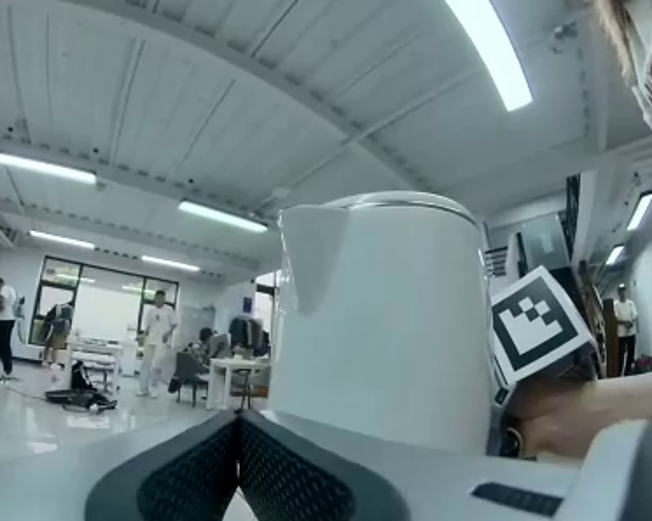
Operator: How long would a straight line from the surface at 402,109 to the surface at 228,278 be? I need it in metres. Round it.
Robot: 4.5 m
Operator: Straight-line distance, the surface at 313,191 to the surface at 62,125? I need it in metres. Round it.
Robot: 3.1 m
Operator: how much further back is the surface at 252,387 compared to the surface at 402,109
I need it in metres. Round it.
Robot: 0.8 m
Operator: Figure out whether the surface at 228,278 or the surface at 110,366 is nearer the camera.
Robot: The surface at 110,366
